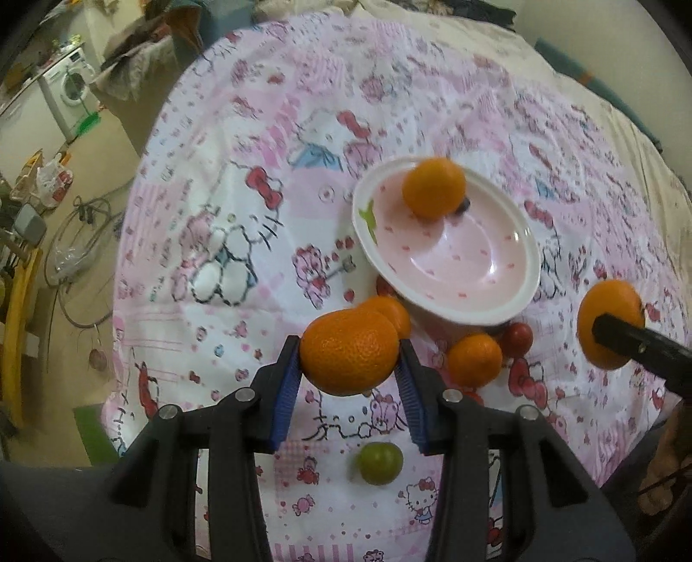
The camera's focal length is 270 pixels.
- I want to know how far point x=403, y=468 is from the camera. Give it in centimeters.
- Depth: 15.1 centimeters.
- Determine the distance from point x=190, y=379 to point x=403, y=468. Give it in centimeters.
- Best guess: 16.1 centimeters.
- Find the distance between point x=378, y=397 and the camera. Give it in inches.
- Somewhere near 6.9 inches.
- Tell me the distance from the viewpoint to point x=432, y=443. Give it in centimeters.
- I'd say 6.2 centimeters.
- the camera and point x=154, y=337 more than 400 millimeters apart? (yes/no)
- No.
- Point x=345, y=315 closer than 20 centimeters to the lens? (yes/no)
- Yes.
